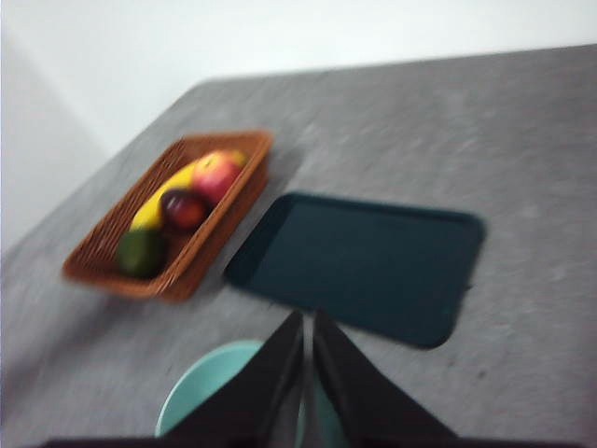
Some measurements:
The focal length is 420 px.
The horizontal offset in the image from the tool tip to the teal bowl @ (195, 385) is 95 millimeters left.
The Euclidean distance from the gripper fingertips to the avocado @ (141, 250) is 437 millimeters.
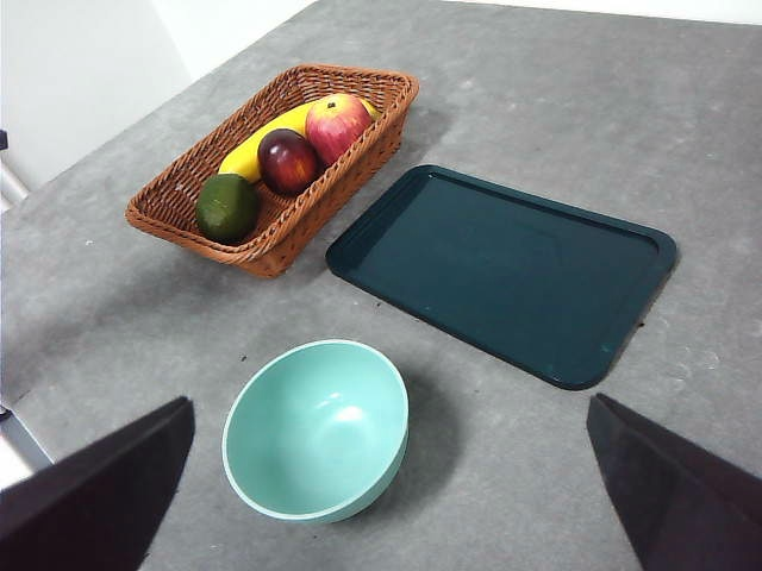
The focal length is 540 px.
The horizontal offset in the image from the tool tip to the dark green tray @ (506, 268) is 97 millimeters right.
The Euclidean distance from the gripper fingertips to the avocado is 430 millimeters.
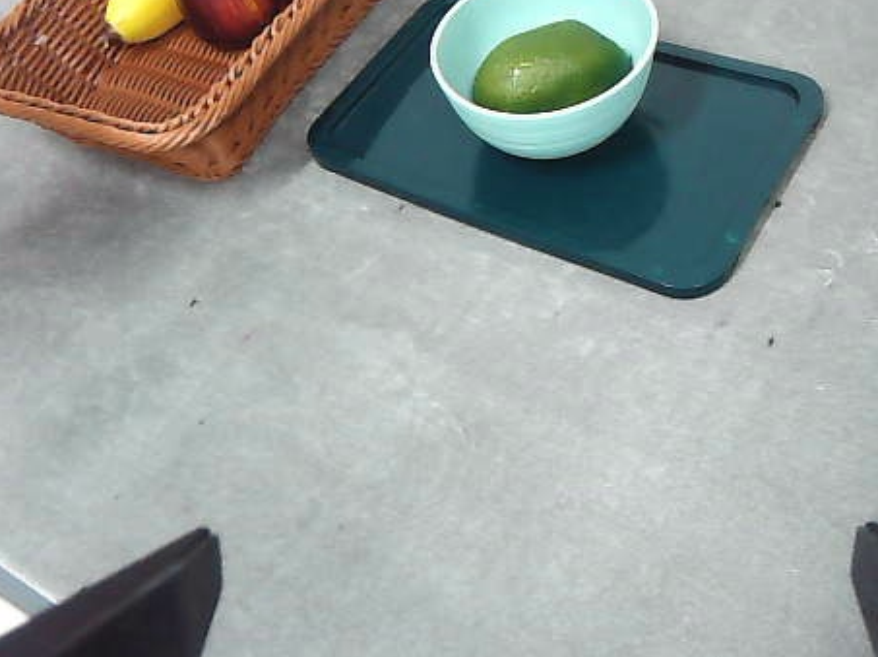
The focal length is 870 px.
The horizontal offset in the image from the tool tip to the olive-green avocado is 7 millimeters right.
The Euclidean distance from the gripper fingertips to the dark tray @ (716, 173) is 375 millimeters.
